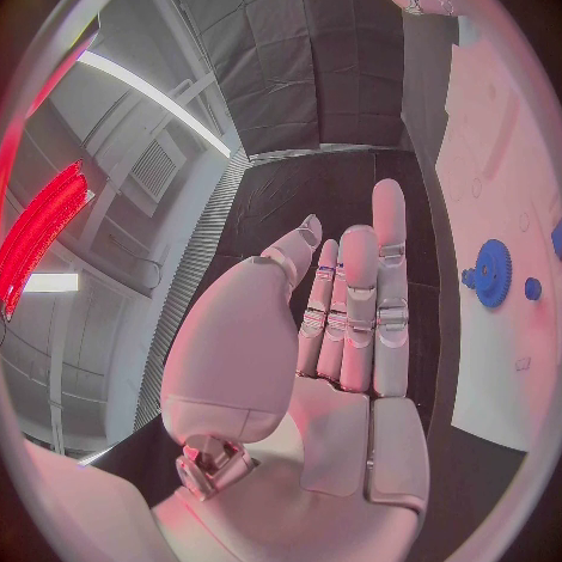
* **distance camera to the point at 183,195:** 158.2 cm
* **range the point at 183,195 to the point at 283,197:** 130.3 cm
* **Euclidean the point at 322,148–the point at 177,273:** 146.5 cm
